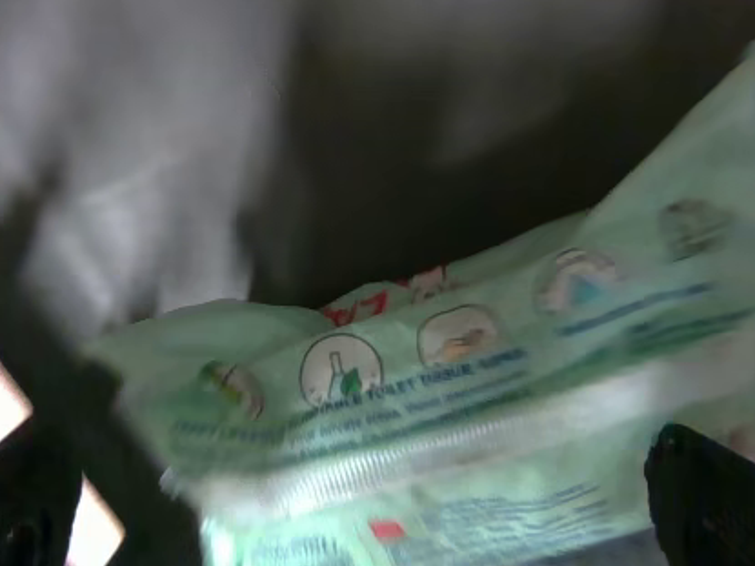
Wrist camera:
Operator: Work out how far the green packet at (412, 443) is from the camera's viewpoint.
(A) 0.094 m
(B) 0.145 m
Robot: A
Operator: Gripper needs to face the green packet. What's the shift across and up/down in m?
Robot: 0.010 m to the right / 0.004 m up.
